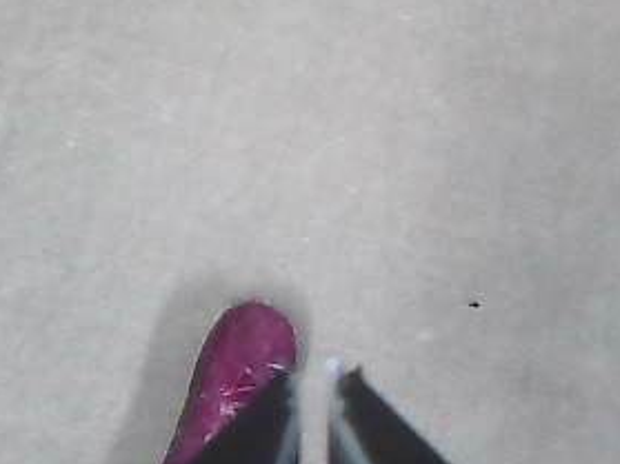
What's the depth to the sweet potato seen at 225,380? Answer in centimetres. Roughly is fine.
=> around 42 cm
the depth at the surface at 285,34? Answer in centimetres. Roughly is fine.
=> around 53 cm
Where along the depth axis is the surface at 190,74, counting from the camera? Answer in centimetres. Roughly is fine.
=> around 51 cm
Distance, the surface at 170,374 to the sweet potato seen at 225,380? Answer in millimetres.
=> around 48 mm
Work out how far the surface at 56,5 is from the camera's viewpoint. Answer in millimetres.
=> around 505 mm
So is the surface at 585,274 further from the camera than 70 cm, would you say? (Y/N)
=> N
